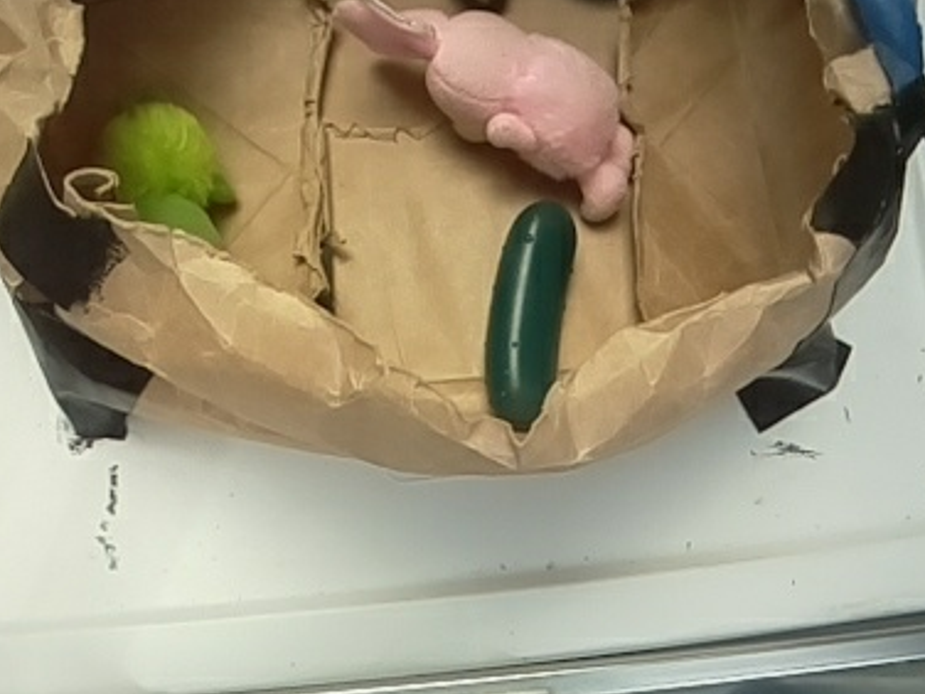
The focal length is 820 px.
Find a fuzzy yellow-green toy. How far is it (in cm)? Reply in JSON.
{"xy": [163, 161], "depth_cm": 25.9}
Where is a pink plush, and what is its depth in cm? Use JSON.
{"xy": [520, 87], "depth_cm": 24.9}
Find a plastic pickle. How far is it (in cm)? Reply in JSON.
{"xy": [532, 313], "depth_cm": 26.3}
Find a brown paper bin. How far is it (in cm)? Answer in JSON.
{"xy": [353, 375], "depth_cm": 16.8}
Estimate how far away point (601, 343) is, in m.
0.280
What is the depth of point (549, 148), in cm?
25.4
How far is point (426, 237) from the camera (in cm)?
28.5
